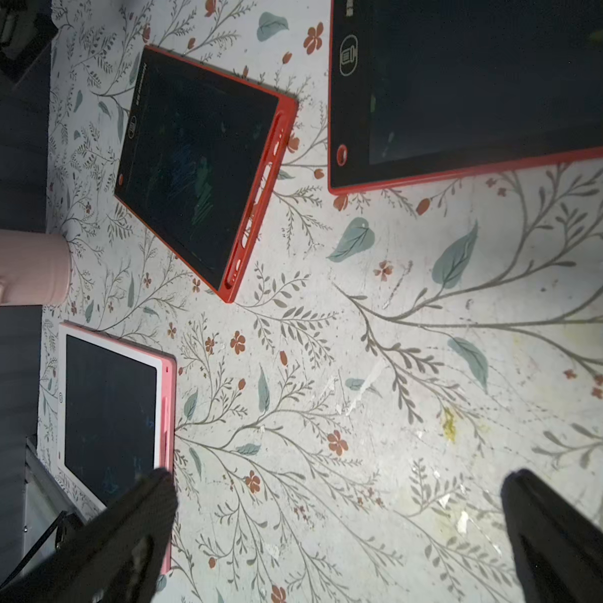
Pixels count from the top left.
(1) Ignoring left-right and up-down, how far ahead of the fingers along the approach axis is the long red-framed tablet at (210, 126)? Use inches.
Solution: 9.1
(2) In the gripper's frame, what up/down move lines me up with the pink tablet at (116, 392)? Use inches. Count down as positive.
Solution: 6.2
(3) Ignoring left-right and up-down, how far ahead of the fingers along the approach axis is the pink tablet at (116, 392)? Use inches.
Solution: 8.4
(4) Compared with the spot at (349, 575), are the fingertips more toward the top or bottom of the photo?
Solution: top
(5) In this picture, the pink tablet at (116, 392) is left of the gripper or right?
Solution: left
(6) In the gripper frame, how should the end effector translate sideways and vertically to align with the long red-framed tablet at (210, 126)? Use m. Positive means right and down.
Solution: [-0.109, -0.080]
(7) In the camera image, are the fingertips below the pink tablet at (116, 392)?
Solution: yes
